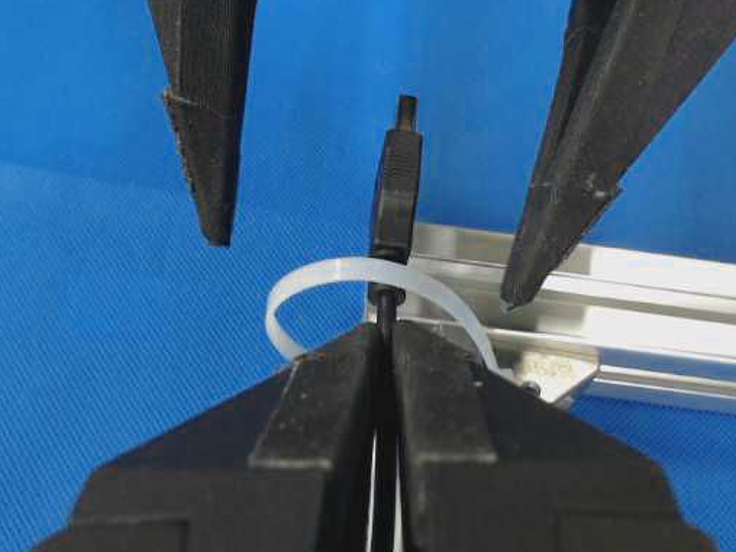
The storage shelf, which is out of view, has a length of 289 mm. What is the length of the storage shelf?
The length of the storage shelf is 289 mm.

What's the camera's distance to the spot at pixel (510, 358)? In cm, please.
approx. 21.5 cm

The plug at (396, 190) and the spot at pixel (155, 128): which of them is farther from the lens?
the spot at pixel (155, 128)

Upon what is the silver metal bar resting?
The silver metal bar is resting on a blue surface.

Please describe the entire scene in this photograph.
Black gripper fingers extend into the view from the top and bottom, and the two lower ones close around a thin black cable with a rectangular connector at its end. A translucent white strip forms a loop around the cable, attached near a small metal bracket on a silver metal bar. The background is a textured blue surface.

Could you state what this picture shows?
The picture shows black gripper fingers holding a black cable with a connector that passes through a white loop, near a silver metal bar on a blue surface.

